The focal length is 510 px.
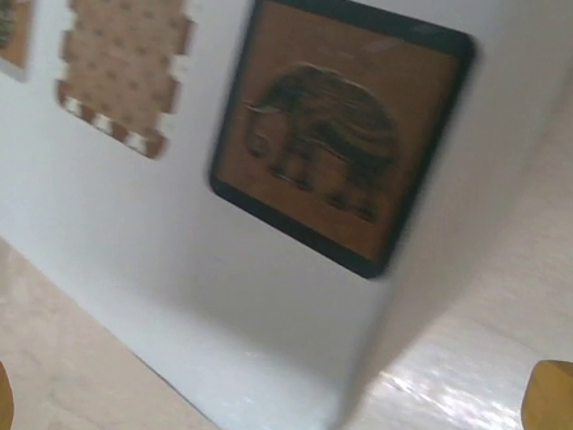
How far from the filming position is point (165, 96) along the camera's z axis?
3.91 inches

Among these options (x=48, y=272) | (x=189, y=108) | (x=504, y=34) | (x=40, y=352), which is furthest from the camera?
(x=40, y=352)

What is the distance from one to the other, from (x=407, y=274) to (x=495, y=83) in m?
0.03

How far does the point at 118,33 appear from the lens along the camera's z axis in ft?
0.34

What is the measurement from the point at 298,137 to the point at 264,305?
0.104ft

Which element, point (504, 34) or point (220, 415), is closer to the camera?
point (504, 34)

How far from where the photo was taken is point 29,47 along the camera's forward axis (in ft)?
0.40

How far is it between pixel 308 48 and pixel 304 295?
4.1cm

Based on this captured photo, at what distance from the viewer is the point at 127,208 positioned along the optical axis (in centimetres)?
11.1

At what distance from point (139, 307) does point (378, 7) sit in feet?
0.26

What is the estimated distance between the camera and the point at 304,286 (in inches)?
3.50

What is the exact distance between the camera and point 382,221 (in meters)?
0.08

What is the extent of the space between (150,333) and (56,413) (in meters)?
0.23

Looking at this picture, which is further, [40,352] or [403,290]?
[40,352]

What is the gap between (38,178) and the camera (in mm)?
129

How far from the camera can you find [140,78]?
10.3cm

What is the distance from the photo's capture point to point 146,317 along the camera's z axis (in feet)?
0.37

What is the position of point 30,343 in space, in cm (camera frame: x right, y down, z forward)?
(-15.4, 7.8, 30.2)

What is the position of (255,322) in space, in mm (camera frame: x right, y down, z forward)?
(-6, 20, 96)

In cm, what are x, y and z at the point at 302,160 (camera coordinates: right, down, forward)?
(0.3, -0.9, 8.5)

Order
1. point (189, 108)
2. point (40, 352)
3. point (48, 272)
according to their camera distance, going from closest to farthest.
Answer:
1. point (189, 108)
2. point (48, 272)
3. point (40, 352)

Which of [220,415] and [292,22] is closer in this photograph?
[292,22]

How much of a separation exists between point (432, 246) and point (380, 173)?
0.02m
